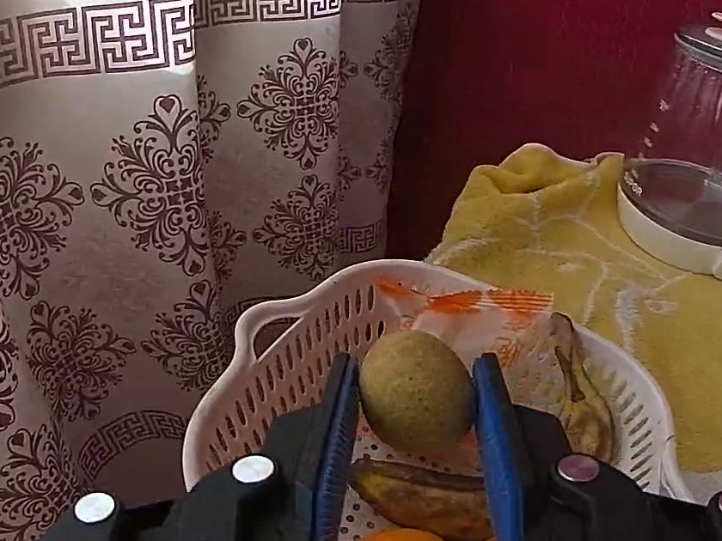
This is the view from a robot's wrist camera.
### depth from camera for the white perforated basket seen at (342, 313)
23.5 cm.

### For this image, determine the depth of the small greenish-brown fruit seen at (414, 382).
It's roughly 10.7 cm from the lens.

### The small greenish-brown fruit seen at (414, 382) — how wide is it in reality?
Probably around 2.4 cm.

